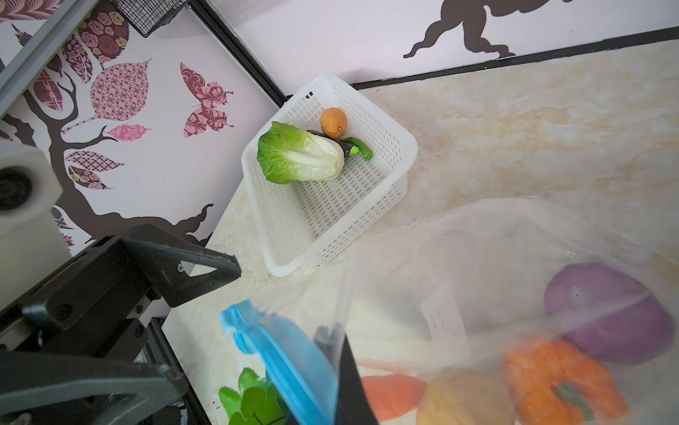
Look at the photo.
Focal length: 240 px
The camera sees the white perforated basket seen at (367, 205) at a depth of 30 centimetres.
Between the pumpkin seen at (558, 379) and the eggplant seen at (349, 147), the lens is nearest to the pumpkin.
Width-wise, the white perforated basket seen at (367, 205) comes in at 27 centimetres.
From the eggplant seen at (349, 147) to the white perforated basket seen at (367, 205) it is 20 centimetres.
